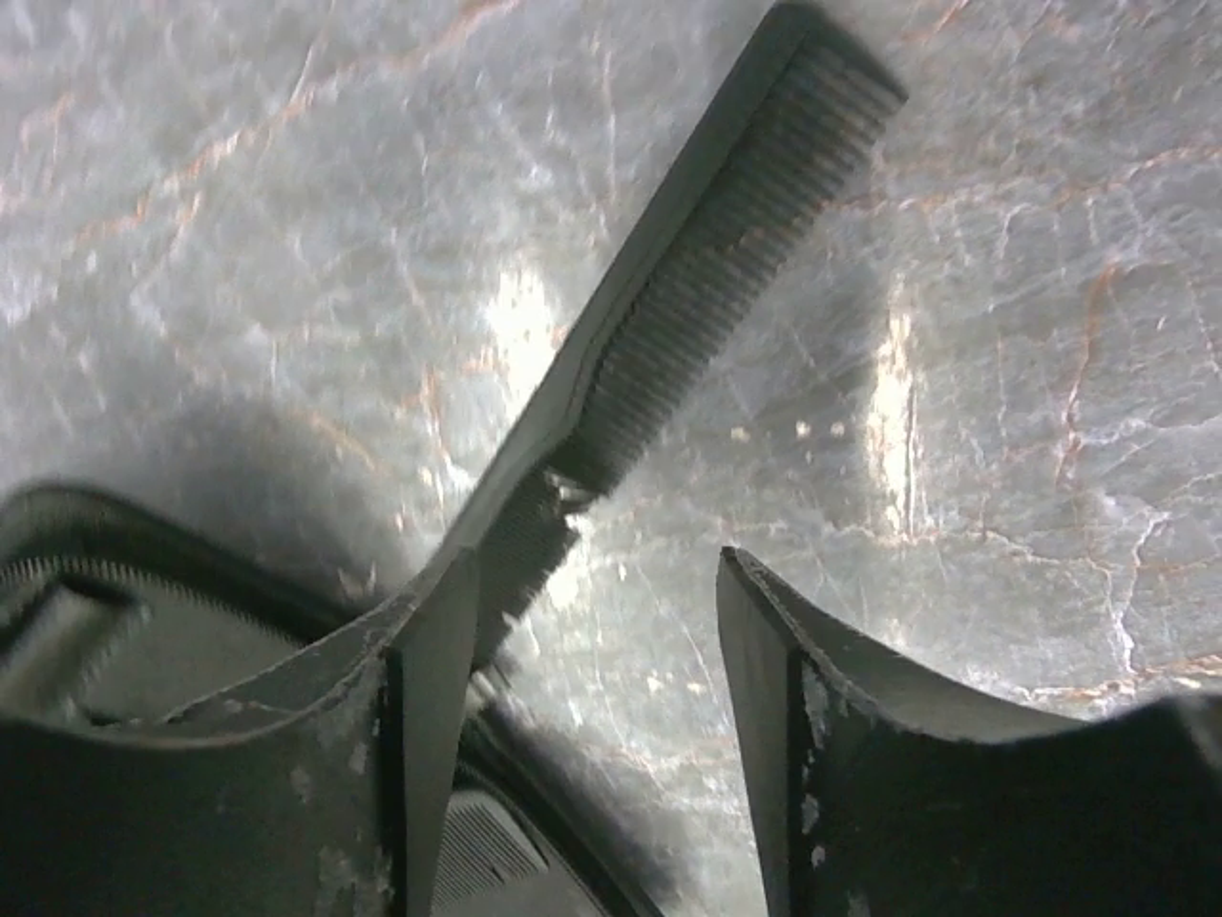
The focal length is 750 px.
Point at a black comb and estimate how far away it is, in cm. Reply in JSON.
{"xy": [804, 104], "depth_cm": 13.7}
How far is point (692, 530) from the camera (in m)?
0.174
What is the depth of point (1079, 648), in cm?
16.5
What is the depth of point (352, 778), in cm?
7.7
